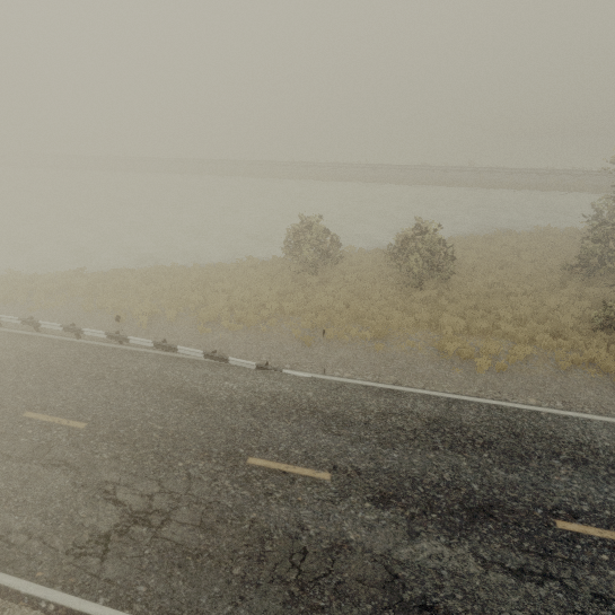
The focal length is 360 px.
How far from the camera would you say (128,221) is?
29.5 meters

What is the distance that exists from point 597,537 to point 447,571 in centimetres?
346

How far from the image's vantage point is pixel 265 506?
859cm

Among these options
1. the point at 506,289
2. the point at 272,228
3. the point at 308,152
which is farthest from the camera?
the point at 308,152

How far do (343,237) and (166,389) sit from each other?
16.0 meters

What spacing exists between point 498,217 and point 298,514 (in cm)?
2574

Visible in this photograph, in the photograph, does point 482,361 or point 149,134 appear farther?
point 149,134

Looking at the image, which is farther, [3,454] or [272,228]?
[272,228]

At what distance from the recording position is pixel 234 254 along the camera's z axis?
74.4ft

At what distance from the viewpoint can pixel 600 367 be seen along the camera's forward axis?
1188 cm

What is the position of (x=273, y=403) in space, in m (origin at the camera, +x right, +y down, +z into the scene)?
(-1.04, 3.00, 11.34)

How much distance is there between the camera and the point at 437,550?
7.57 meters

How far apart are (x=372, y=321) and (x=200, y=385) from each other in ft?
23.4

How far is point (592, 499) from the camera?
27.1 ft

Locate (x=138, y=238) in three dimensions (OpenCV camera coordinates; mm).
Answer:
(-11925, -4870, 26036)

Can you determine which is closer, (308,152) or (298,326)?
(298,326)

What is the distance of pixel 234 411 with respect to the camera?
36.5 feet

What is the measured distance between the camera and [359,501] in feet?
28.0

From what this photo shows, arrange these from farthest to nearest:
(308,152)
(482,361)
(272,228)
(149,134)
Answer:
(149,134), (308,152), (272,228), (482,361)
